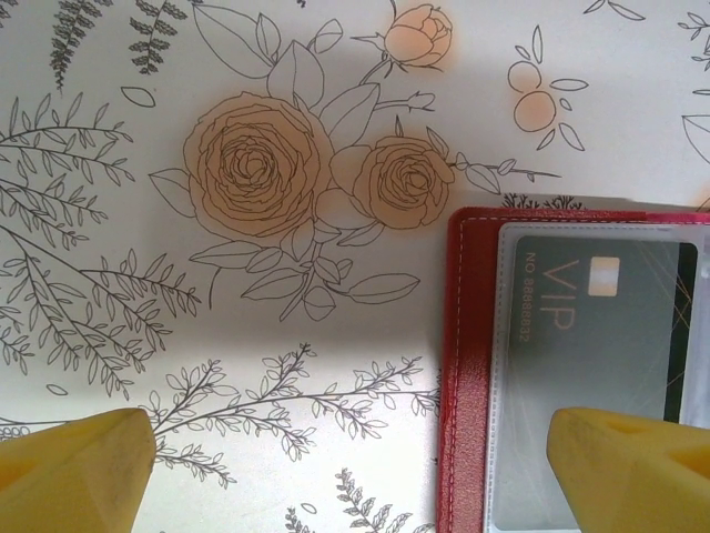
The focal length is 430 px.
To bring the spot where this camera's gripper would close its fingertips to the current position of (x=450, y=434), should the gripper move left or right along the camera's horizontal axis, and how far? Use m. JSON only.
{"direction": "right", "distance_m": 0.025}

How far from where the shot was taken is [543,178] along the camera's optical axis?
0.125 metres

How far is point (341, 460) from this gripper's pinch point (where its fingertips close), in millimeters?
43

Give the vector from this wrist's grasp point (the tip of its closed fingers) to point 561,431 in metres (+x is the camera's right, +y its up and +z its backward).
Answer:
(0.042, -0.001, 0.002)

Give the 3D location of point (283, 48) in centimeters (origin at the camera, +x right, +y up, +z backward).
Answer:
(-2.0, 5.9, -11.7)

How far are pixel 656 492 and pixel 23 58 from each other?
0.547ft

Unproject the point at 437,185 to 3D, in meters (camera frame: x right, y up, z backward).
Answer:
(0.022, 0.023, -0.123)

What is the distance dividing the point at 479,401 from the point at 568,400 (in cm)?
2.6

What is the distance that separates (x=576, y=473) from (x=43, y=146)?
0.151 m

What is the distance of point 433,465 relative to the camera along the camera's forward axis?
13.1cm

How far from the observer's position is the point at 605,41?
0.123 meters

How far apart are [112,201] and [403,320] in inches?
3.44

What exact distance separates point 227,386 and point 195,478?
29 millimetres

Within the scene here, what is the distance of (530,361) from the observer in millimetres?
122

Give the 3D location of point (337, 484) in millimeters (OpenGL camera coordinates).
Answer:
(-6, -66, -130)

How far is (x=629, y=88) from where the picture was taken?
0.125 m

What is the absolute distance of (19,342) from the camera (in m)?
0.119

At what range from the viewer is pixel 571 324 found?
122 mm

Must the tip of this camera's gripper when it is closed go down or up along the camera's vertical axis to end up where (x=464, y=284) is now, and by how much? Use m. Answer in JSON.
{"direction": "up", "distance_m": 0.029}

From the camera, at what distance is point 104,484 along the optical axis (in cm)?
7.5

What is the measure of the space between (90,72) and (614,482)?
15.1cm

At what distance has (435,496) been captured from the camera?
0.133 meters
